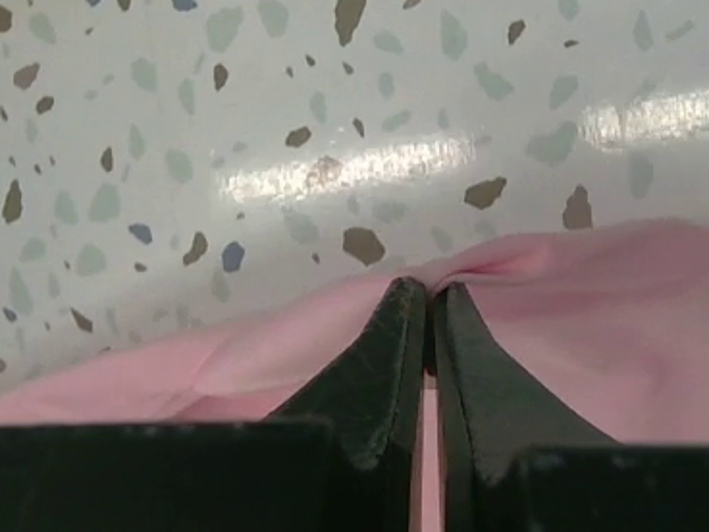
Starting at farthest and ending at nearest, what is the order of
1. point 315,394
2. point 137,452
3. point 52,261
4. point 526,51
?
point 52,261 > point 526,51 > point 315,394 > point 137,452

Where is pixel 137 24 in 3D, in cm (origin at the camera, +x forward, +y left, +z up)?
(38.3, 10.8, 12.1)

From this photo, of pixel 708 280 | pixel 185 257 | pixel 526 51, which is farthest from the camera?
pixel 185 257

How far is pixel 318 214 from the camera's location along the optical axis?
349 mm

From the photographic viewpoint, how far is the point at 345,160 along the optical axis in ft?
1.11

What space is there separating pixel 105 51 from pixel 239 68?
8.4 cm

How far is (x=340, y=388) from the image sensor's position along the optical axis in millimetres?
93

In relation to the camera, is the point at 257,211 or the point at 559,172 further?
the point at 257,211

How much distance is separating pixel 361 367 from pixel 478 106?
22.8 centimetres

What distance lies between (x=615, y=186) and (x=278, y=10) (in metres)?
0.17

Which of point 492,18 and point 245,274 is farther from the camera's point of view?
point 245,274

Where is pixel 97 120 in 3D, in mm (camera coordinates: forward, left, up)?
(403, 132, 76)

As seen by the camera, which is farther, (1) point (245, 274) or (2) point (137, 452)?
(1) point (245, 274)

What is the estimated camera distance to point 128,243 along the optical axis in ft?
1.32

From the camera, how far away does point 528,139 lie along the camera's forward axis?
300 mm

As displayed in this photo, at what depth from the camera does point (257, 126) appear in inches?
14.10

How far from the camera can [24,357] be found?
44.9 centimetres

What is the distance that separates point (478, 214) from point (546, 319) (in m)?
0.06

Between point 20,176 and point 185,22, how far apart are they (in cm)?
13.8

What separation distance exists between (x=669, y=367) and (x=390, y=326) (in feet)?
0.64

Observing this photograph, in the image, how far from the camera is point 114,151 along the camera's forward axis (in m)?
0.40

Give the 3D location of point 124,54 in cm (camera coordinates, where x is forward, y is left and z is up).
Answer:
(38.9, 11.6, 10.7)

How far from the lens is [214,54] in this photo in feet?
1.20
